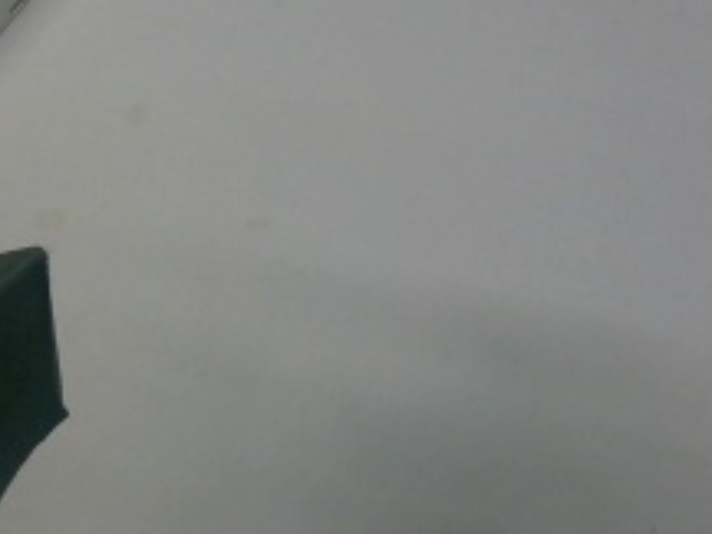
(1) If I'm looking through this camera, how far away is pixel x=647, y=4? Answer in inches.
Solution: About 9.2 in
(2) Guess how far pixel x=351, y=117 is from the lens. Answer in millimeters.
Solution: About 213 mm
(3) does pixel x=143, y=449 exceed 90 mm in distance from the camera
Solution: Yes
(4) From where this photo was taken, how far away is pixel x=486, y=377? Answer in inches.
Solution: About 6.7 in
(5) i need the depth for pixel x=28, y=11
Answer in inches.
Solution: About 9.6 in
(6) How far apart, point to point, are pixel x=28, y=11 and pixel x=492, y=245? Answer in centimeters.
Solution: About 18.1 cm
